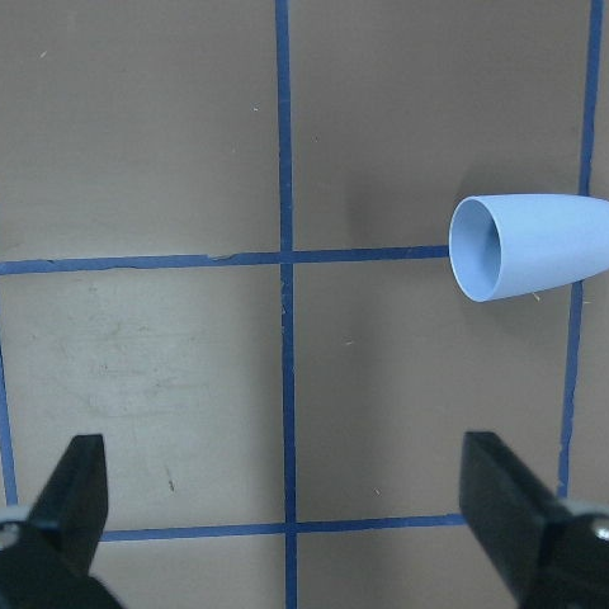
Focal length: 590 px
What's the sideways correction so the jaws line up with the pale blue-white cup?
Right 17.1 cm
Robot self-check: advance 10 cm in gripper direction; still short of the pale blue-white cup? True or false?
True
